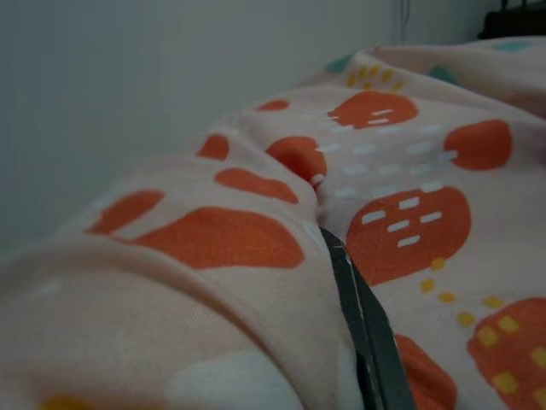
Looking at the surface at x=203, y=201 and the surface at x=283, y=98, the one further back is the surface at x=283, y=98.
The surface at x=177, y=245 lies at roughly 7.1 centimeters from the camera.
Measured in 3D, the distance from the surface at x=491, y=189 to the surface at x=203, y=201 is 8.5 centimeters.
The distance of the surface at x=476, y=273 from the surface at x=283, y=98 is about 9.5 centimeters.
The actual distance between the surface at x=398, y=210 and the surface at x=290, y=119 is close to 5.1 centimeters.
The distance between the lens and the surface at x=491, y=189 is 10.4 centimeters.
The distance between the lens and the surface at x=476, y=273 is 8.8 centimeters.
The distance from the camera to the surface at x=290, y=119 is 12.8 centimeters.
